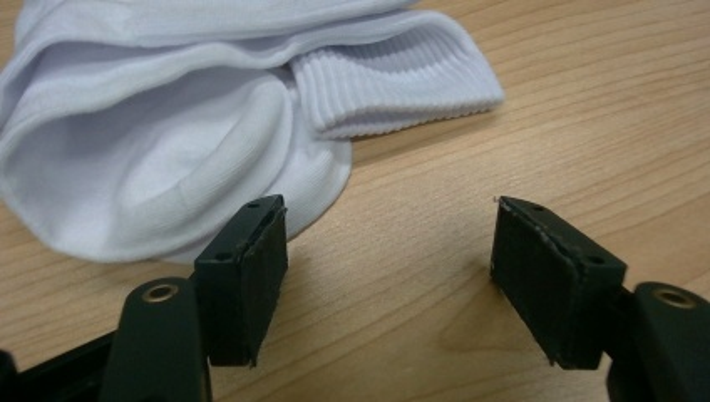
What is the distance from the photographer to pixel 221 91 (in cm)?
12.6

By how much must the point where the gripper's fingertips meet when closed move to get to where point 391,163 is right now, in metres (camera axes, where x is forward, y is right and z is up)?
(0.013, 0.003, 0.021)

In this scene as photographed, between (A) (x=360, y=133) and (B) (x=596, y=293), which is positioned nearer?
(B) (x=596, y=293)

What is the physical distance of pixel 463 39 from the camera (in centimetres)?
13.4

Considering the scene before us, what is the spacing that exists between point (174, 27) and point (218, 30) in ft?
0.044

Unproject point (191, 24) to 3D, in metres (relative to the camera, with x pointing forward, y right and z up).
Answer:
(0.118, -0.053, 0.058)

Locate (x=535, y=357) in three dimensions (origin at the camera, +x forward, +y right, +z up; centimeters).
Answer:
(9.6, 4.8, -4.1)

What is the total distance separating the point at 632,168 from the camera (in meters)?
0.124

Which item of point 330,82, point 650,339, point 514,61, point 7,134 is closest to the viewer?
point 650,339

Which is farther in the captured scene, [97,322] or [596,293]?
[97,322]

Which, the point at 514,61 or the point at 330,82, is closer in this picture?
the point at 330,82

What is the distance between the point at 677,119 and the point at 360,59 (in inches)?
4.70

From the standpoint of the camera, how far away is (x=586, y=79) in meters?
0.144

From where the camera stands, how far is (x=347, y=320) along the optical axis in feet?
0.332

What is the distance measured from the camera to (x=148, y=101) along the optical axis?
117mm

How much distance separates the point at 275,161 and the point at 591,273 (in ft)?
0.290

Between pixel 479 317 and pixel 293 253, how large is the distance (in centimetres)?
5.7

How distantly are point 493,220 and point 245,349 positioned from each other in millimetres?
83

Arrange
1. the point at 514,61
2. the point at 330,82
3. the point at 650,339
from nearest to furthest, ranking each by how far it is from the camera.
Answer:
the point at 650,339 → the point at 330,82 → the point at 514,61

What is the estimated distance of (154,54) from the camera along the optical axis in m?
0.117

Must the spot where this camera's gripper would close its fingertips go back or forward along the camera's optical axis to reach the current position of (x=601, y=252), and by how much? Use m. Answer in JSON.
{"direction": "back", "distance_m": 0.047}

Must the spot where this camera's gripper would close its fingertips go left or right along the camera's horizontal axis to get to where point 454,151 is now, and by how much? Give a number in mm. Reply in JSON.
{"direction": "right", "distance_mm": 25}

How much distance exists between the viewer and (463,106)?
0.130 m

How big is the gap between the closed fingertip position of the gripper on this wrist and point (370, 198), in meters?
0.011

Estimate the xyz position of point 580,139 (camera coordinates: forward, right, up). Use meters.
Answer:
(0.130, 0.081, 0.022)

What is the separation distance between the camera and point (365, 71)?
0.425 feet

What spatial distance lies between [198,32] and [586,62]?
14.9cm
